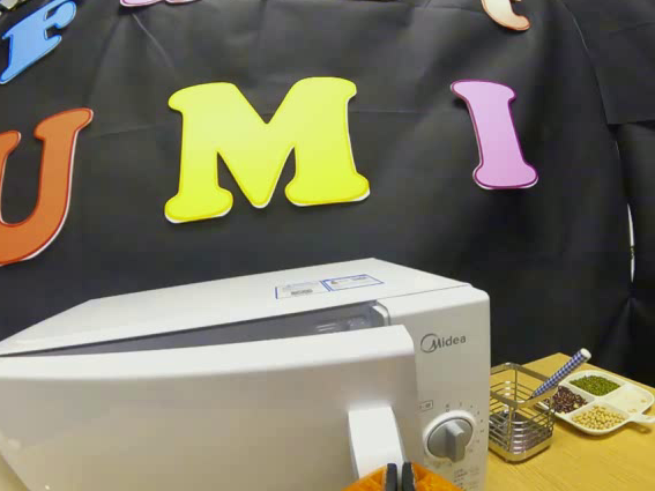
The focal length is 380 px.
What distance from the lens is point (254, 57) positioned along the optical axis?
63.0 centimetres

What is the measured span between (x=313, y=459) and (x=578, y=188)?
0.883 meters

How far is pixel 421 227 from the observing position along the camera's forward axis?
65.8 cm

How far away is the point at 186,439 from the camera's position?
0.451 feet

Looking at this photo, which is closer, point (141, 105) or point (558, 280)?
point (141, 105)

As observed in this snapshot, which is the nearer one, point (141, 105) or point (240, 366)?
point (240, 366)

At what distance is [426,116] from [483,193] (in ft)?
0.695

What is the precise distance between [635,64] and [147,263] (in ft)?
4.081

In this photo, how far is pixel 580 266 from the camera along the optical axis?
714 millimetres

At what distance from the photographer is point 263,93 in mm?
631

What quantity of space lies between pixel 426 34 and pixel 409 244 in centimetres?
56.2

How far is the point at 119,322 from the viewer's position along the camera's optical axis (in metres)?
0.234

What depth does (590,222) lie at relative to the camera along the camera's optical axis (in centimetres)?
72.6

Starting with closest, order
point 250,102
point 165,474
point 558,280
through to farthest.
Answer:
point 165,474 < point 250,102 < point 558,280

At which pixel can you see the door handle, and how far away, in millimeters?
(374, 443), 127 millimeters

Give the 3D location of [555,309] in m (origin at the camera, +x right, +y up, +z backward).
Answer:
(0.504, -0.149, -0.697)

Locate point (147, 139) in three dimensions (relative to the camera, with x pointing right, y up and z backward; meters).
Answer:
(-0.323, 0.219, -0.572)

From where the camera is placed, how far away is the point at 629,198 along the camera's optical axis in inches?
28.90
